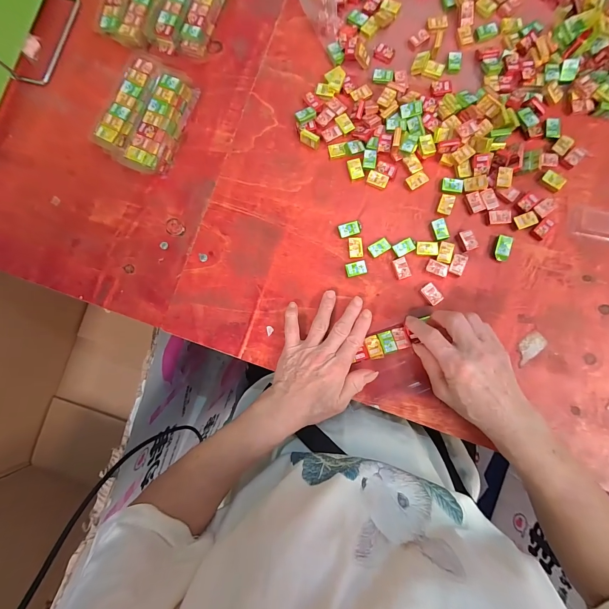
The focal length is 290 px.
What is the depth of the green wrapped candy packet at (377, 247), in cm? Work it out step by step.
Edge pixels: (369, 253), (388, 242)
Physical size ≈ 2.8 cm
Size in the image = √((388 - 369)² + (253 - 242)²) = 22 px
Distance = focal length · physical size / size in the image = 290 · 2.8 / 22 = 36.9 cm
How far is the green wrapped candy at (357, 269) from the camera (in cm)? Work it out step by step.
Edge pixels: (345, 271), (366, 266)
Physical size ≈ 2.7 cm
Size in the image = √((366 - 345)² + (271 - 266)²) = 22 px
Distance = focal length · physical size / size in the image = 290 · 2.7 / 22 = 35.6 cm
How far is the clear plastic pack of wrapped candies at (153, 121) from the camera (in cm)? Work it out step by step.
Edge pixels: (173, 70), (124, 165)
Physical size ≈ 14.3 cm
Size in the image = √((173 - 124)² + (165 - 70)²) = 107 px
Distance = focal length · physical size / size in the image = 290 · 14.3 / 107 = 38.8 cm
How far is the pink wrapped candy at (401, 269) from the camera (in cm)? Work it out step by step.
Edge pixels: (397, 258), (405, 278)
Physical size ≈ 2.7 cm
Size in the image = √((405 - 397)² + (278 - 258)²) = 22 px
Distance = focal length · physical size / size in the image = 290 · 2.7 / 22 = 35.6 cm
